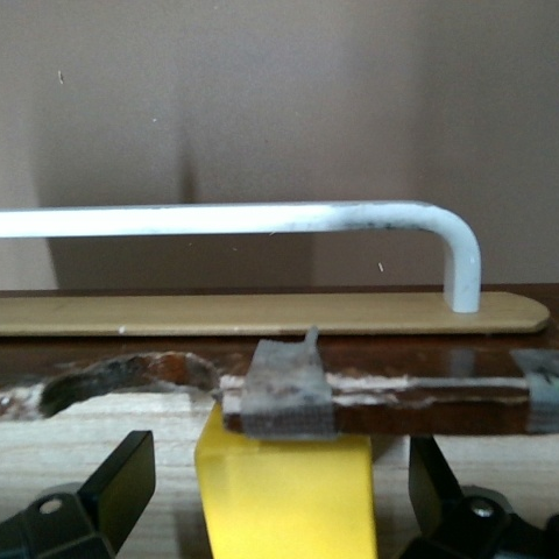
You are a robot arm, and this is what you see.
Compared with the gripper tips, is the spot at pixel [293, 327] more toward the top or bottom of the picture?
The spot at pixel [293, 327] is nearer the top of the picture than the gripper tips.
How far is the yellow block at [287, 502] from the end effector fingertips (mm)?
32 mm from the fingertips.
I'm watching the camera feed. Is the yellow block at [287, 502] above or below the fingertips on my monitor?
The yellow block at [287, 502] appears below the fingertips in the picture.
